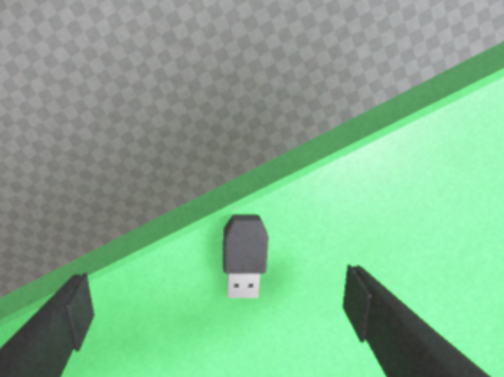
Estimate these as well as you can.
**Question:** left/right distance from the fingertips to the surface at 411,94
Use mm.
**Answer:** 75 mm to the right.

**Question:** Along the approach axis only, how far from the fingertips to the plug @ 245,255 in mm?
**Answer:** 11 mm.

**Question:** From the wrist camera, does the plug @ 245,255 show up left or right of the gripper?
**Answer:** Right.

